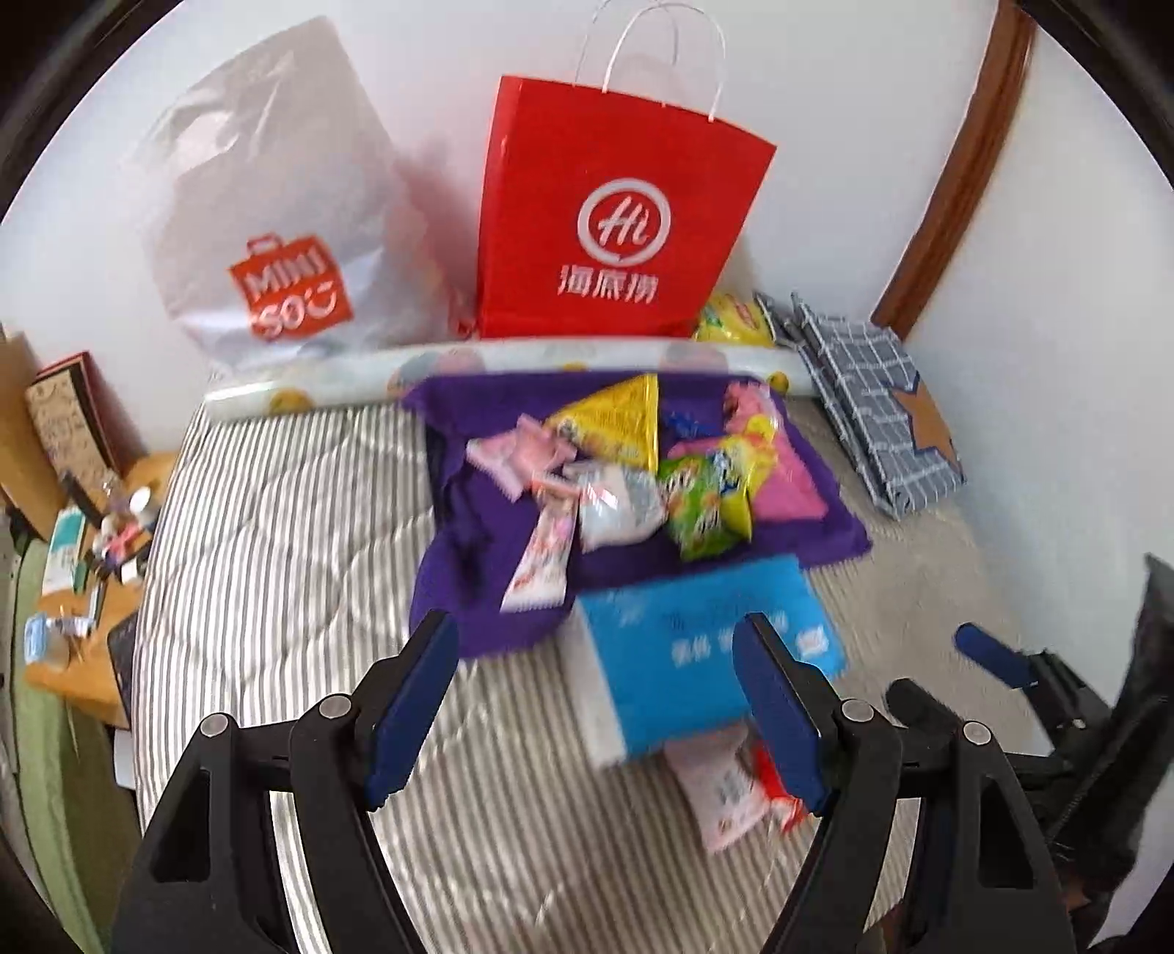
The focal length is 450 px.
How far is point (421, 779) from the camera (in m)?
0.198
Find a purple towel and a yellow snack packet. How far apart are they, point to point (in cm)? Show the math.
Purple towel: pixel (483, 531), depth ≈ 29.8 cm
Yellow snack packet: pixel (613, 425), depth ≈ 31.2 cm
Gap in the image plane ≈ 11.5 cm
Depth gap = 31.2 - 29.8 = 1.4 cm
Straight-line distance = √(gap in the image plane² + depth gap²) = √(11.5² + 1.4²) = 11.6 cm
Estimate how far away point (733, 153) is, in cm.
28.8
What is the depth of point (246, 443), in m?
0.293
